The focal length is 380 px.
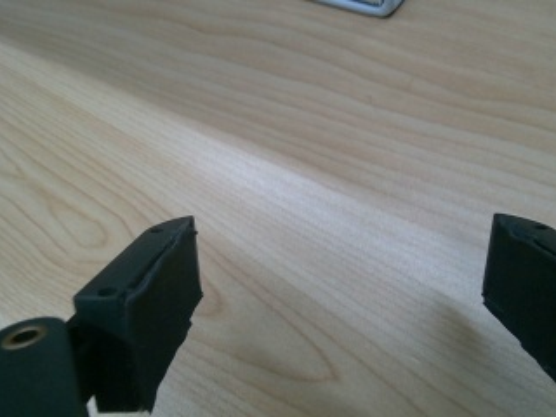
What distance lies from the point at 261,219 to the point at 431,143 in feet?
0.236

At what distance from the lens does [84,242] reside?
0.139 m

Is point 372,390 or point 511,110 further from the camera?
point 511,110

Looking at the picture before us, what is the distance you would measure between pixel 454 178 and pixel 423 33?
8.6 cm

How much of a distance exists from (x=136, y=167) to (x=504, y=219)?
0.131m

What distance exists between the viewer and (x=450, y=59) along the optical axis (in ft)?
0.540

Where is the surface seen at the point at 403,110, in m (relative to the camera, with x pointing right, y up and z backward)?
(0.052, 0.041, -0.153)

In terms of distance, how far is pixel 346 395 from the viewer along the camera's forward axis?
0.333 feet

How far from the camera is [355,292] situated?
0.380ft

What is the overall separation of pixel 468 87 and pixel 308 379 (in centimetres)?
13.3

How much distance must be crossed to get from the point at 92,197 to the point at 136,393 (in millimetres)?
101

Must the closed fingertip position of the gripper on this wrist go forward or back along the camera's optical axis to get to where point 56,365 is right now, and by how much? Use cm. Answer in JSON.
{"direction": "back", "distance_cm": 5.7}

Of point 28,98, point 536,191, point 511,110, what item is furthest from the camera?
point 28,98

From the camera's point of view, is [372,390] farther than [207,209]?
No

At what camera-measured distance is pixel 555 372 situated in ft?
0.217

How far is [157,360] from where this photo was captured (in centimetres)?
7.2

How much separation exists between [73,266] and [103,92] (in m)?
0.088

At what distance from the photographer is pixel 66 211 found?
0.148 metres

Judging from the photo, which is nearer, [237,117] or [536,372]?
[536,372]

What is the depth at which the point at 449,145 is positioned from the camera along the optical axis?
0.140 metres

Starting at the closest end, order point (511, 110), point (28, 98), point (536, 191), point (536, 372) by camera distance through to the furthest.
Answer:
point (536, 372)
point (536, 191)
point (511, 110)
point (28, 98)

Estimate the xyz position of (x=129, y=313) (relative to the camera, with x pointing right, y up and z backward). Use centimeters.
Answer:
(-2.4, -1.7, -6.3)

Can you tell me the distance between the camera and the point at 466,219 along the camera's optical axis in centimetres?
12.3

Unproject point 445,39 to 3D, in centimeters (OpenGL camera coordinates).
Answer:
(8.0, 8.0, -17.2)

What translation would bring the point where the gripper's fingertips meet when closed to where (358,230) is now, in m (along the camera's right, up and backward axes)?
(0.010, -0.001, -0.016)

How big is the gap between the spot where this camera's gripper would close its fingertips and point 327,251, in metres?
0.015

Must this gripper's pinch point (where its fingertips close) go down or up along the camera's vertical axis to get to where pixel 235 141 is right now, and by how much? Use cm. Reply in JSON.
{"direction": "up", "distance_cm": 3.4}
